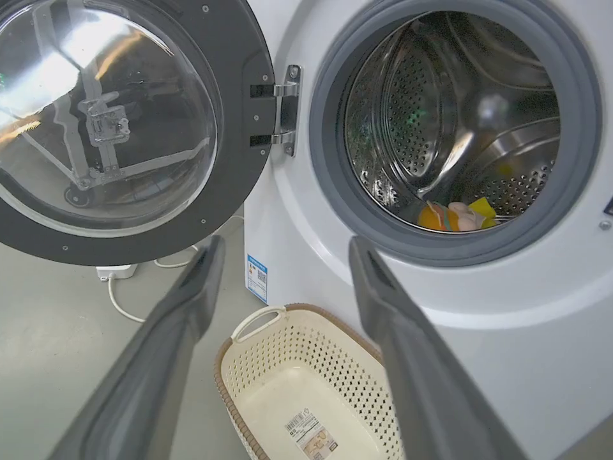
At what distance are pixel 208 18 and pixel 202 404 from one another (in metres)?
0.622

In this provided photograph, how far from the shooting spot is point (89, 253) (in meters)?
0.455

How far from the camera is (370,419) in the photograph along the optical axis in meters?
0.557

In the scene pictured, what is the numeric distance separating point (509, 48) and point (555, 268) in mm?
451

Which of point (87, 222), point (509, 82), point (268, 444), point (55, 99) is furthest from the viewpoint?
point (509, 82)

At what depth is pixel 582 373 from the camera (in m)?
0.352

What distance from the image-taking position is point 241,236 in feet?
3.391

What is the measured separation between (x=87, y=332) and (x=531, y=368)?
0.816 m

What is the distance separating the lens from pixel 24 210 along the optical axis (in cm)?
33.5

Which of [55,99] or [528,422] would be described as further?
[528,422]

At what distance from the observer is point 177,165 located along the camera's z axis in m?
0.388

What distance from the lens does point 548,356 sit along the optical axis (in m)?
0.370

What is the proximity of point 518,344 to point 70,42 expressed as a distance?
1.996 ft

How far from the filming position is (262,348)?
584 millimetres

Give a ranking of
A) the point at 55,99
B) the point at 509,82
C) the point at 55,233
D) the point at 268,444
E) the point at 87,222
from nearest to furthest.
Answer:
1. the point at 55,99
2. the point at 87,222
3. the point at 55,233
4. the point at 268,444
5. the point at 509,82

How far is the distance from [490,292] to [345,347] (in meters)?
0.266

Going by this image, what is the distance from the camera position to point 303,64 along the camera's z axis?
46.3 cm

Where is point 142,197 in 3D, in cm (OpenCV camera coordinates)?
(-21.3, -4.2, 38.6)

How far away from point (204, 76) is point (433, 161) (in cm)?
59.2

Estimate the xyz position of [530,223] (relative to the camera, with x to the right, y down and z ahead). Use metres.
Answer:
(0.239, -0.007, 0.351)

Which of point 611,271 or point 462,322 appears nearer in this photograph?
point 611,271

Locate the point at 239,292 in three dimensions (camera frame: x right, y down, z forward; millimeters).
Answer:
(-177, 165, 812)
